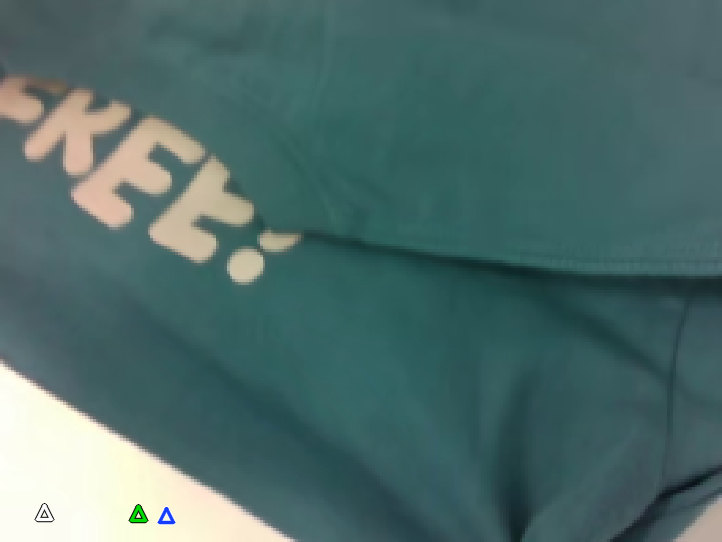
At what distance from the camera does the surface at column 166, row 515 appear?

0.238 metres

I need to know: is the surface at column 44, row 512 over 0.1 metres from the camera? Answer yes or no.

yes

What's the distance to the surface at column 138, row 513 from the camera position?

0.240 metres

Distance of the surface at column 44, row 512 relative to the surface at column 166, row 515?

0.048 metres

